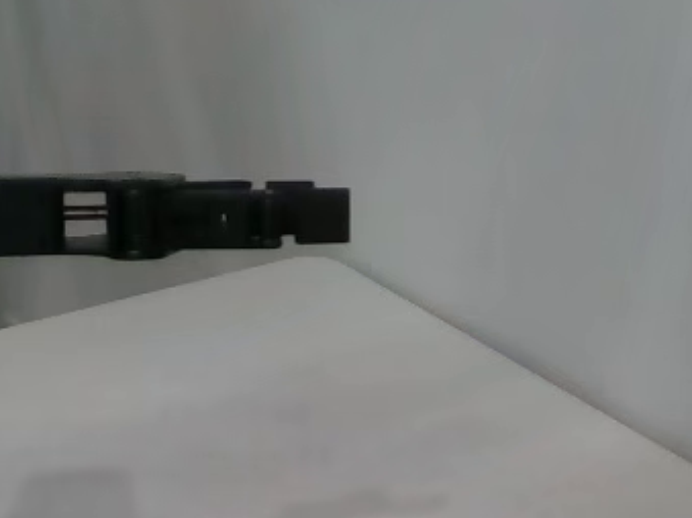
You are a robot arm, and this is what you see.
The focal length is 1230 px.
How much farther from the camera is point column 297, row 72 than point column 174, row 361? Measure in millimeters. Answer in JSON.
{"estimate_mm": 125}

Looking at this photo, is point column 343, row 74 or point column 525, row 133 farther from where the picture was taken? Answer in JSON.
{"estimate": "point column 343, row 74"}

Estimate how far from the lens point column 539, row 182 is. Measure in millimeters. Answer in JSON.
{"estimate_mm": 660}

What depth would a depth sensor at the camera report for point column 352, row 339? Measure in millimeters. Answer in JSON.
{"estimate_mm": 744}

What distance separates point column 182, row 465 from the camera? Measure in millimeters. Answer in JSON.
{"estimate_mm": 614}

Report the point-to-point distance between point column 174, row 361 and point column 525, row 133. Measure in millimeters. Answer in JSON.
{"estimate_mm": 242}

